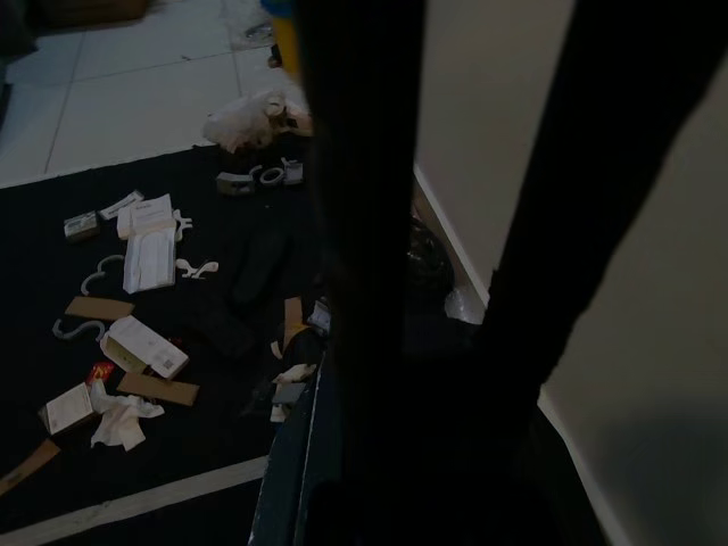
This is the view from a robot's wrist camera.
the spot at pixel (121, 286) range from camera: 88.3 cm
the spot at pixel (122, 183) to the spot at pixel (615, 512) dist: 111.8 cm
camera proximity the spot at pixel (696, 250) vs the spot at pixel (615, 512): the spot at pixel (696, 250)
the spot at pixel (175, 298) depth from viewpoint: 85.7 cm
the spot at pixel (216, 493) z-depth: 65.1 cm
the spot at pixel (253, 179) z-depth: 103.1 cm
